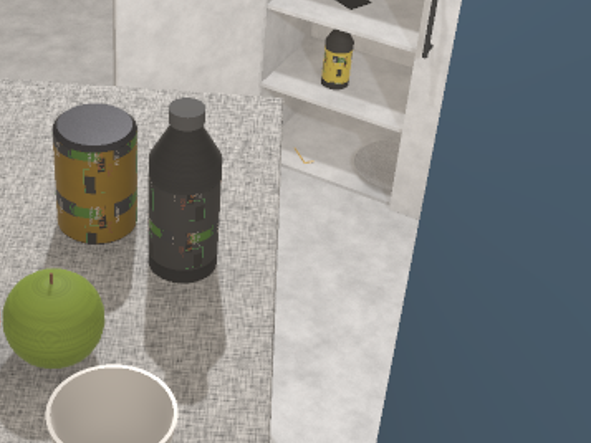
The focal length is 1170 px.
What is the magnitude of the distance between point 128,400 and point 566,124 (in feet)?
1.17

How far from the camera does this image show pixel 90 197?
1.01m

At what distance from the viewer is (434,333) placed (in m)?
1.22

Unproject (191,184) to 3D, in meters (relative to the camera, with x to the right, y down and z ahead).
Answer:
(-0.085, -0.030, 0.953)

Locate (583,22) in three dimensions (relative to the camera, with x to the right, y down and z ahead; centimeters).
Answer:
(18.0, -12.5, 75.3)

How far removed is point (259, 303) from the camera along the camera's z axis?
1.01m

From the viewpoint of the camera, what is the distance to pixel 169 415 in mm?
801

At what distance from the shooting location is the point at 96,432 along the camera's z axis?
33.08 inches

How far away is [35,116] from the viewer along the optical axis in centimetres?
120.3

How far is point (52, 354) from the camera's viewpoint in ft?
2.90

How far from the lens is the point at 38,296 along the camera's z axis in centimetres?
88.3

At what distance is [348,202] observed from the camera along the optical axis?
2588mm

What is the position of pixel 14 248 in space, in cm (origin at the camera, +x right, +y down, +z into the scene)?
(-25.3, 2.5, 103.5)
